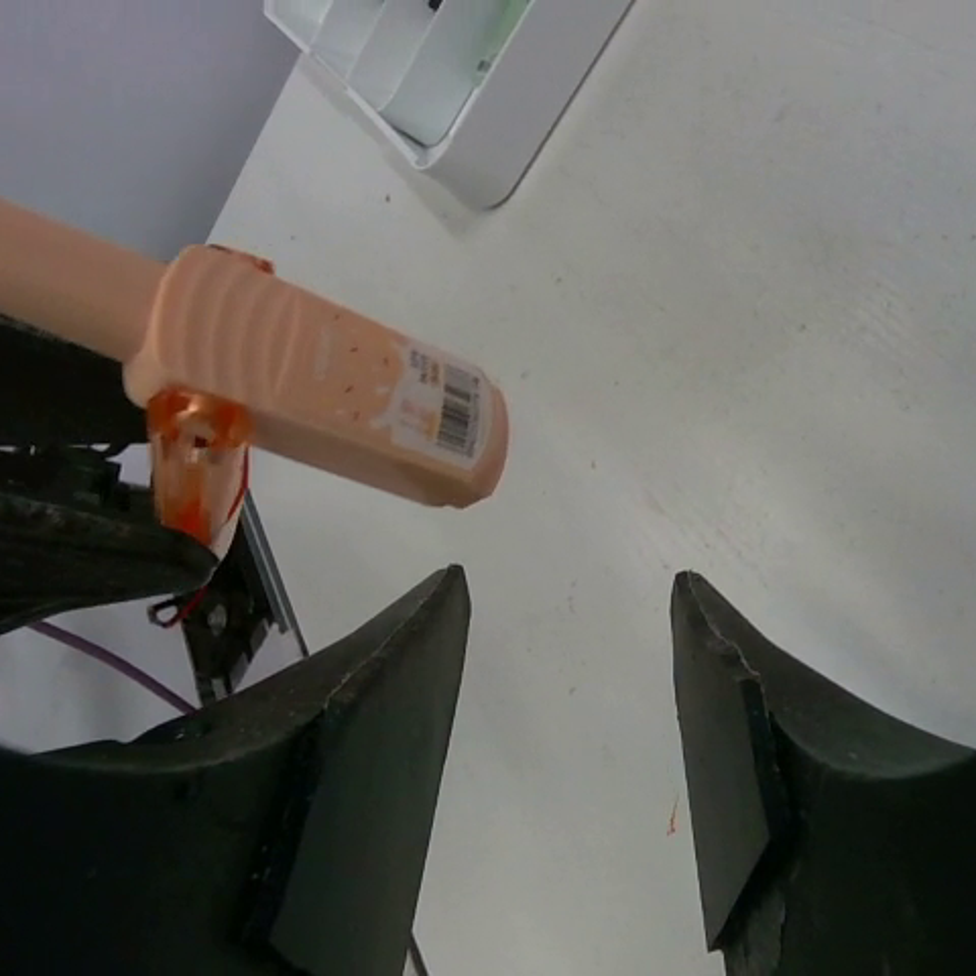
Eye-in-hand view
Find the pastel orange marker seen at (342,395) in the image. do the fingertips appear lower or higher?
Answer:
lower
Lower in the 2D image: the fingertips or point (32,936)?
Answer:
point (32,936)
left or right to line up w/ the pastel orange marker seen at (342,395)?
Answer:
left
